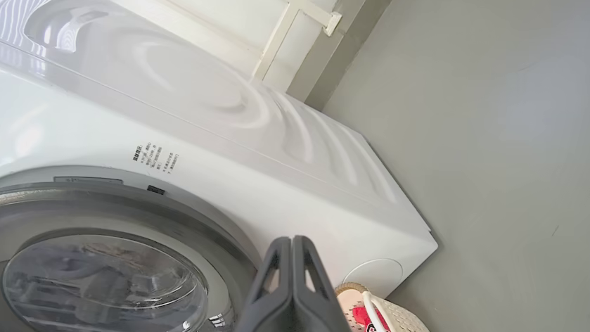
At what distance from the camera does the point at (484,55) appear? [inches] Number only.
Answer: 24.2
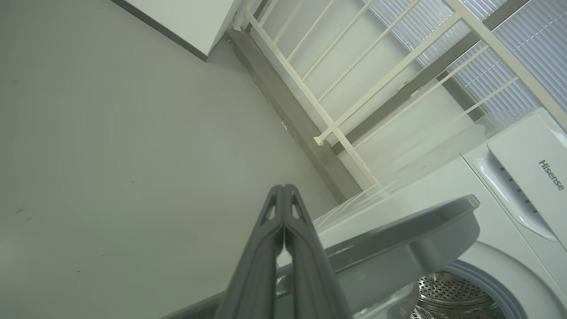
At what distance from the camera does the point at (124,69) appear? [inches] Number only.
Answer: 33.3
